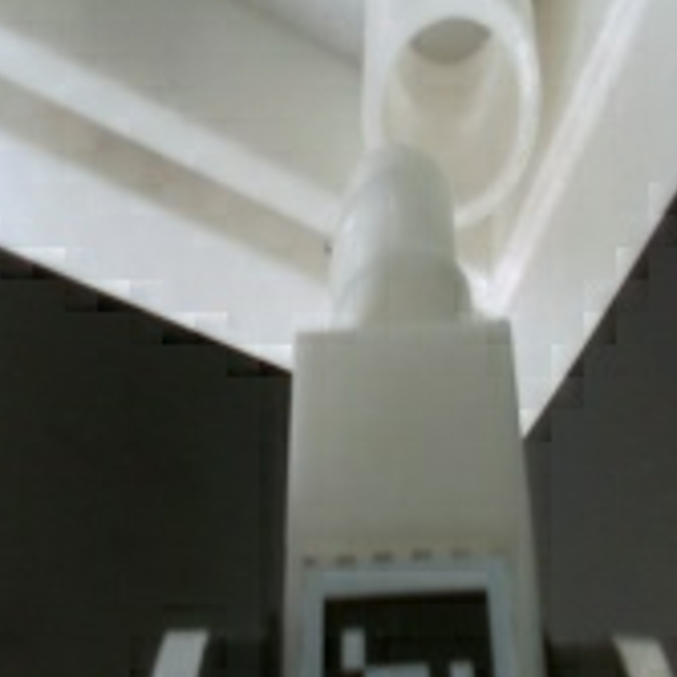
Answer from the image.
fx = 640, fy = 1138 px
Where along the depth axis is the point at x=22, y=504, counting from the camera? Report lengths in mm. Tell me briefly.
The point at x=22, y=504 is at a depth of 230 mm.

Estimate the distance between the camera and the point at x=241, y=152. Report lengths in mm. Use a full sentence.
The z-distance from the camera to the point at x=241, y=152 is 123 mm.

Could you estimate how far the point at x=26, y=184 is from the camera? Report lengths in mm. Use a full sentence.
The z-distance from the camera to the point at x=26, y=184 is 132 mm.

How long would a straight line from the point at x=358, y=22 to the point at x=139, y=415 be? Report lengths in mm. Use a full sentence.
In the real scene, the point at x=358, y=22 and the point at x=139, y=415 are separated by 109 mm, point to point.

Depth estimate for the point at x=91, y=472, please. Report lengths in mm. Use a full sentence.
The camera's distance to the point at x=91, y=472 comes out to 220 mm.

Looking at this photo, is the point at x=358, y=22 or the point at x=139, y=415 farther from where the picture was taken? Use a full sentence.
Of the point at x=358, y=22 and the point at x=139, y=415, the more distant from the viewpoint is the point at x=139, y=415.

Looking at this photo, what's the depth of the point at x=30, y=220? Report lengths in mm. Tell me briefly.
The point at x=30, y=220 is at a depth of 136 mm.

